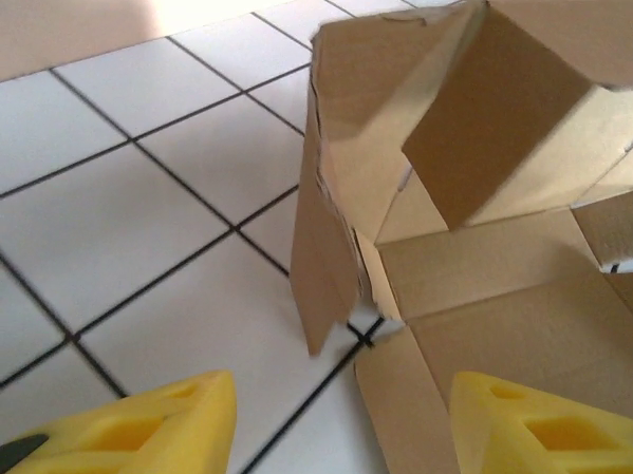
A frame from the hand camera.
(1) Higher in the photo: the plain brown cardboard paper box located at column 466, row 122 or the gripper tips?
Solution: the plain brown cardboard paper box located at column 466, row 122
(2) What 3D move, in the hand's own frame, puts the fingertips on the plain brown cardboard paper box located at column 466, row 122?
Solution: 1.6 in right, 1.8 in up, 2.8 in forward
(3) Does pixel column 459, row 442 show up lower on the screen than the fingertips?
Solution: yes
